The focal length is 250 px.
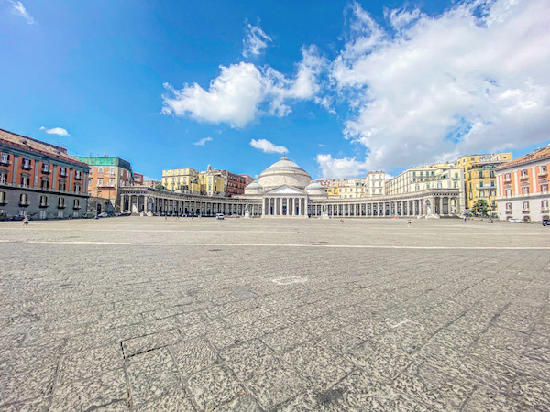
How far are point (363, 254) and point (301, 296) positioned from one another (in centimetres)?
475

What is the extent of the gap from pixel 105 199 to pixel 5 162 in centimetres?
2760

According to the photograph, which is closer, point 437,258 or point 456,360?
point 456,360

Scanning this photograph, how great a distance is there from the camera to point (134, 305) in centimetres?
350

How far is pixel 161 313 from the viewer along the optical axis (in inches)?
127

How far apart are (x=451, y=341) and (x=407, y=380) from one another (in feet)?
3.35

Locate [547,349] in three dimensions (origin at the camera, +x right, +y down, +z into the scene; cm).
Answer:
(271, 142, 245)

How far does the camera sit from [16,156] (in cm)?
3822

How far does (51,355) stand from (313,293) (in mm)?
3235

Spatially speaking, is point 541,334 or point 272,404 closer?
point 272,404

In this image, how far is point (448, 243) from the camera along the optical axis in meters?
12.1

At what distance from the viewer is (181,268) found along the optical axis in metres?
5.80

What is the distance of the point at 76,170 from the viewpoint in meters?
48.5

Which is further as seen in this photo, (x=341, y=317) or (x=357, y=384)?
(x=341, y=317)

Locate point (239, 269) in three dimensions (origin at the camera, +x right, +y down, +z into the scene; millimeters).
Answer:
(-819, 1478, 5730)

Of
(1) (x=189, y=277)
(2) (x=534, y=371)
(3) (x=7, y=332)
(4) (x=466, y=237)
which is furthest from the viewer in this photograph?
(4) (x=466, y=237)

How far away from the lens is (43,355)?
220 centimetres

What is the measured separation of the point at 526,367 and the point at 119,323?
408 centimetres

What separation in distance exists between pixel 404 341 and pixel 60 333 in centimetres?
365

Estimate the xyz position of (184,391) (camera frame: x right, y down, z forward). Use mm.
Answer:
(-656, 1348, 1794)

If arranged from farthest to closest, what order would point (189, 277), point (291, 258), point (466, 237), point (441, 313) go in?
point (466, 237), point (291, 258), point (189, 277), point (441, 313)

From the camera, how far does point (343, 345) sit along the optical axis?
8.09 ft

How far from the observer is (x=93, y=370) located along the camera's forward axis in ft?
6.63
